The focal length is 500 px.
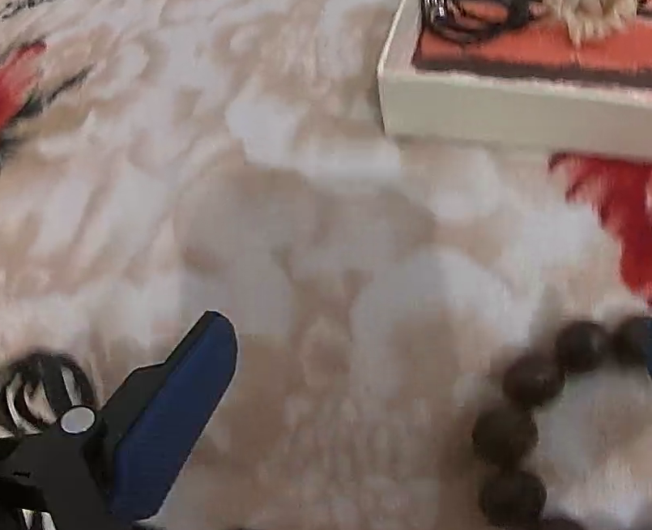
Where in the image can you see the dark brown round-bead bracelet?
(520, 438)

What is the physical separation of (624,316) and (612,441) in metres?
0.045

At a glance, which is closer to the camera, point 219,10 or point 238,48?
point 238,48

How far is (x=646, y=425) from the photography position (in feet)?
0.427

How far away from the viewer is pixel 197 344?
10.7 centimetres

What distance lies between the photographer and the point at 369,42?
0.829 feet

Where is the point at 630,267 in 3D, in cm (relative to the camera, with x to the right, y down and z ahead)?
(10.9, 0.4, 15.8)

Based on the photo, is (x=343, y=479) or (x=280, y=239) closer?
(x=343, y=479)

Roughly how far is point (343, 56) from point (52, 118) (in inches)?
7.44

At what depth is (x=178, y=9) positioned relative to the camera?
1.056 feet

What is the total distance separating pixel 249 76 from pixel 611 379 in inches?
8.66

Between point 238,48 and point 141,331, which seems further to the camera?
point 238,48

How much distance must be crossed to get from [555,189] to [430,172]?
51mm

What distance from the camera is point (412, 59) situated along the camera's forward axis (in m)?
0.236

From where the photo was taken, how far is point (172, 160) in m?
0.229

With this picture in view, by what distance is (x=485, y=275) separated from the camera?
0.558 ft

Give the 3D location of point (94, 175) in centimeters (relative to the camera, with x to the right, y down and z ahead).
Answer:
(-12.1, -4.0, 23.6)

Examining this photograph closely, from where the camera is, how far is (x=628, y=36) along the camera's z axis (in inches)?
8.73
